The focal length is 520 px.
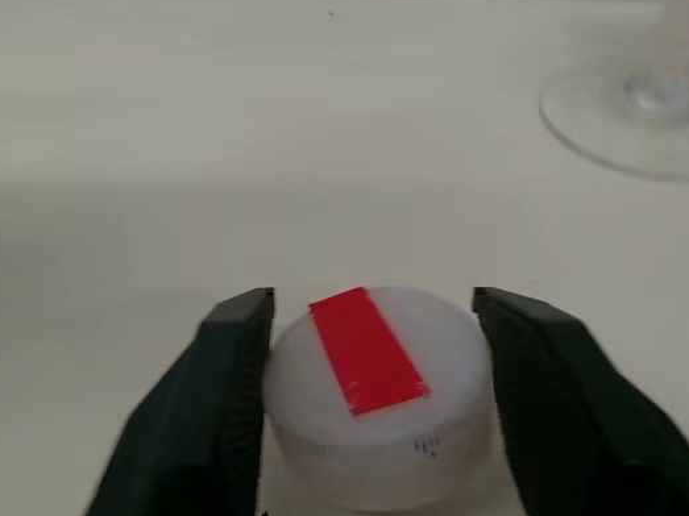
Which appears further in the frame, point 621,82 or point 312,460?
point 621,82

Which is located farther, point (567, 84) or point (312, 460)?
point (567, 84)

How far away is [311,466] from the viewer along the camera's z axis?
8.1 cm

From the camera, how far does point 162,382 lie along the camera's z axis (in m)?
0.069

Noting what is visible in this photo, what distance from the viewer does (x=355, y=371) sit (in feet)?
0.275

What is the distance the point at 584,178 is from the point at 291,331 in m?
0.117

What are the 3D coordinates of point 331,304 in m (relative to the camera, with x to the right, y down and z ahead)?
(-0.002, 0.009, 0.099)

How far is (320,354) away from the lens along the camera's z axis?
0.089 metres

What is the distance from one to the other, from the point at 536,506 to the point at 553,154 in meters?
0.127

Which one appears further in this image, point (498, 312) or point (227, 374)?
point (498, 312)

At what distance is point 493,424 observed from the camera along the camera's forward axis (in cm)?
9.4

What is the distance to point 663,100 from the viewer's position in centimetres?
18.8

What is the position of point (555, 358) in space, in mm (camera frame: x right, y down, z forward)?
(30, 14, 73)

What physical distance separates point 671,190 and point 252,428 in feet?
0.497

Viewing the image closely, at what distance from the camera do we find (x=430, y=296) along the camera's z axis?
99mm

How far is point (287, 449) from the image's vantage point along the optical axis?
8.3 cm

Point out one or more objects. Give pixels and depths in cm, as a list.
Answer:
- white cap (377,388): 8.1 cm

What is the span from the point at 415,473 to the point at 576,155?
13.2 centimetres
